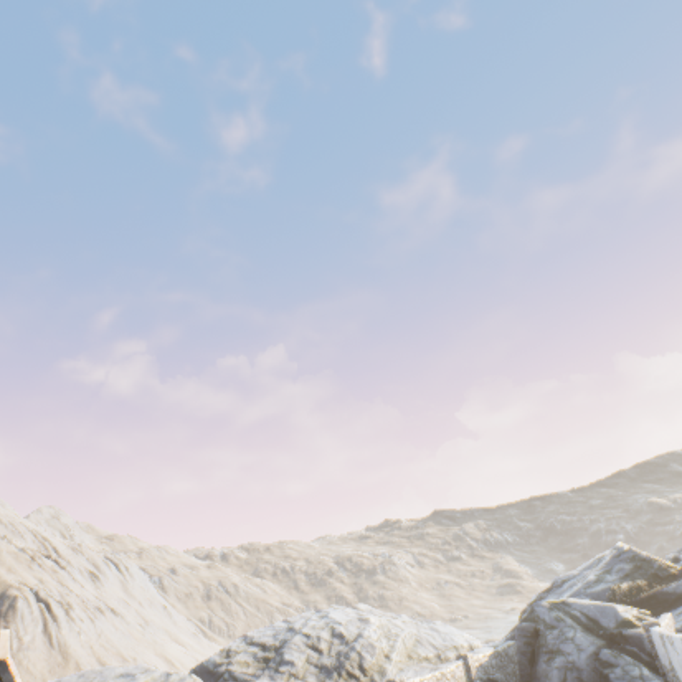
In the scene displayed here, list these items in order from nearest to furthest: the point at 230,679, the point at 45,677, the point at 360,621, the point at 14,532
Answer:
the point at 230,679, the point at 360,621, the point at 45,677, the point at 14,532

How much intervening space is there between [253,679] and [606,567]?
70.9ft

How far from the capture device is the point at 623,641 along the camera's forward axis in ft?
84.1

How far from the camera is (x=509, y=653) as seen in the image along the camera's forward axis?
3040 cm

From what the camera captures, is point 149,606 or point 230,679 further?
point 149,606

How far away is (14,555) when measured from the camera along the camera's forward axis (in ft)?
196

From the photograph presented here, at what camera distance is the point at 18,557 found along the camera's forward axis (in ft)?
197

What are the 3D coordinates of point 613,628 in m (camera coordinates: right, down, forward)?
(13.22, 13.73, 26.22)

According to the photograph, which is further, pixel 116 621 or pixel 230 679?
pixel 116 621

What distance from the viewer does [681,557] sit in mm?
35893

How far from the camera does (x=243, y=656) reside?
31.6 m

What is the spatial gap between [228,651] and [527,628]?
676 inches

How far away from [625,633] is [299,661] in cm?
1666

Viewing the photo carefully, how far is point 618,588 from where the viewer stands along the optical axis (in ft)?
103

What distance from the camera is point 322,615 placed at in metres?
36.7

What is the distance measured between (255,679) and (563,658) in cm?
1555

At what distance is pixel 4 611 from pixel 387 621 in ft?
114

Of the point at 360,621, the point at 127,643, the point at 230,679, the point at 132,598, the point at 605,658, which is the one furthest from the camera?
the point at 132,598

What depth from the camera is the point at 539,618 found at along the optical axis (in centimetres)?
2882

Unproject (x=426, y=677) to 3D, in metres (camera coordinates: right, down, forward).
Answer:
(3.83, 14.64, 24.23)

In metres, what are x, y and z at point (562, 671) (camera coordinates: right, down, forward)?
(10.43, 15.32, 25.65)

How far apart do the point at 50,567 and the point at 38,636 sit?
16208 mm

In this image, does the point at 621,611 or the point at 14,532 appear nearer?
the point at 621,611
